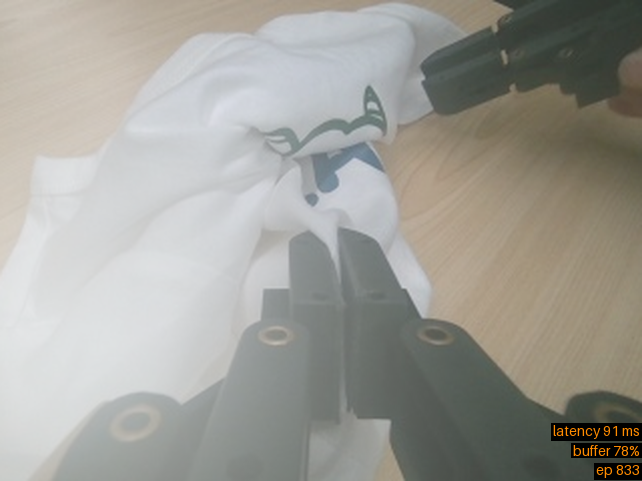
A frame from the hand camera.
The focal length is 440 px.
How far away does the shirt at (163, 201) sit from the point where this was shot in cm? 13.6
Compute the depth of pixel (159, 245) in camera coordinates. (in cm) 12.9
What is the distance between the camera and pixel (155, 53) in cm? 27.0
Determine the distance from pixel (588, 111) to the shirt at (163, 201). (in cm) 29.5
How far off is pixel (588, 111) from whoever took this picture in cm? 30.6
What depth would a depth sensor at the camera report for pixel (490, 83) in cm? 23.4
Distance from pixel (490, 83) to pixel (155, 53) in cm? 20.1
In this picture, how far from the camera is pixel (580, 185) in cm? 25.9
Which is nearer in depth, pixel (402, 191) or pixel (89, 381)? pixel (89, 381)
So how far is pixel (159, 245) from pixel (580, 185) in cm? 23.8
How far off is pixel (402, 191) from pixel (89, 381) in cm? 17.1
